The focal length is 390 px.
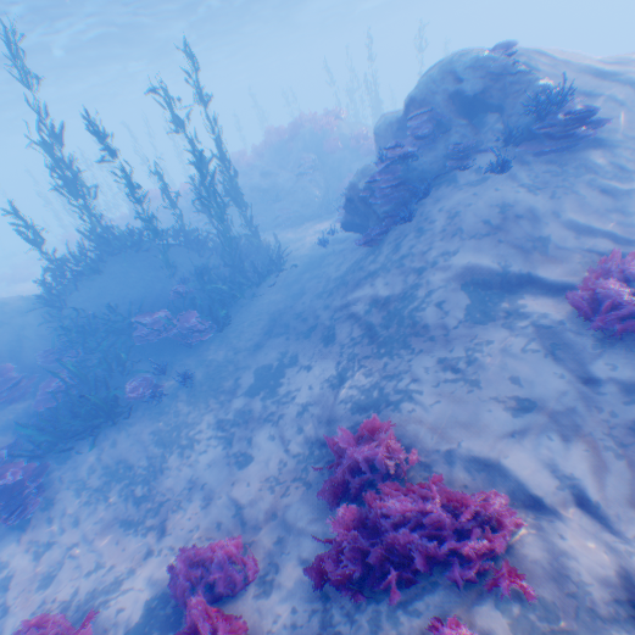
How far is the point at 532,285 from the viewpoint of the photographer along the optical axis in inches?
286

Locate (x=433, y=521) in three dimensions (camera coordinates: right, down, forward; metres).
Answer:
(1.38, 2.43, 4.44)

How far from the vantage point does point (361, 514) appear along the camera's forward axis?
4.89 m

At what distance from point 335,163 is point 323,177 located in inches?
44.1

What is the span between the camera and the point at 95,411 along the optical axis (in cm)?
1033

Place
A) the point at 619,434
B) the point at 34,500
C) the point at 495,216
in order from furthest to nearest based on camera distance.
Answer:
the point at 34,500 > the point at 495,216 > the point at 619,434

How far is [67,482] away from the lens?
9358 mm

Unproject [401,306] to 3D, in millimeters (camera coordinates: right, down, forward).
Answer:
(1809, -207, 8387)

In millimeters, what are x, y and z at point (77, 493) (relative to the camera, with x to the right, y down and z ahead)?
(-5743, 4223, 9106)

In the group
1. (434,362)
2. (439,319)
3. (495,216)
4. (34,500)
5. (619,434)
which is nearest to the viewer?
(619,434)

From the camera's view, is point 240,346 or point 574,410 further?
point 240,346

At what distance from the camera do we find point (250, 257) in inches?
629

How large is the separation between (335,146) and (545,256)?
52.2ft

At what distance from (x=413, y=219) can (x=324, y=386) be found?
4.65 metres

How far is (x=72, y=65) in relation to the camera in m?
32.7

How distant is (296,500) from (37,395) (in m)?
9.78

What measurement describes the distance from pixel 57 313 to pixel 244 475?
9.22 metres

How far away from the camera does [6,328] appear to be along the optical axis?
42.9ft

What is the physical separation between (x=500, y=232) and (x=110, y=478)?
1047 centimetres

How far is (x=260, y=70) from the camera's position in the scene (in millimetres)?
69038

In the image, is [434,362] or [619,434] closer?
[619,434]

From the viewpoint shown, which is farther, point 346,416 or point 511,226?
point 511,226

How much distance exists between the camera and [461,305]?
7.48 meters
